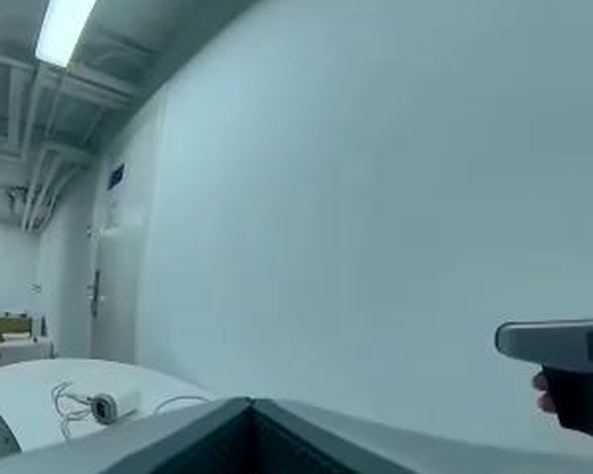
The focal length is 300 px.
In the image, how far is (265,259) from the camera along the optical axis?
756mm

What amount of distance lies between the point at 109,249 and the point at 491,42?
191.6 centimetres

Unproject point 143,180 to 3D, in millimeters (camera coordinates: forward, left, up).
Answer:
(1358, 756, 291)

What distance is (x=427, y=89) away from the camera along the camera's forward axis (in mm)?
551

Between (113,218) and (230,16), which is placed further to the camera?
(113,218)

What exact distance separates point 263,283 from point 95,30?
179.8 cm

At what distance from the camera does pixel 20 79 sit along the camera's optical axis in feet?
4.250

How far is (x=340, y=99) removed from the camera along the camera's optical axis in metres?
0.680

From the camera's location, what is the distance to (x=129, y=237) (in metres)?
1.379

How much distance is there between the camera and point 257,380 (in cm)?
70.8

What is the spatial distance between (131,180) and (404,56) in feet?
4.719

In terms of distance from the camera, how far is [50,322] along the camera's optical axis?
10.065ft

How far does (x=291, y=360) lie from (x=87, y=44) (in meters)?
2.055

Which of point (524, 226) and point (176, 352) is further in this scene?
point (176, 352)

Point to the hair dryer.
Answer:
(101, 411)

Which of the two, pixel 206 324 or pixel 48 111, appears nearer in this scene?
pixel 206 324

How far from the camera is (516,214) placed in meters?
0.433

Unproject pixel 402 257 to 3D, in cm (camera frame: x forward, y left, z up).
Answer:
(54.5, -19.5, -3.7)
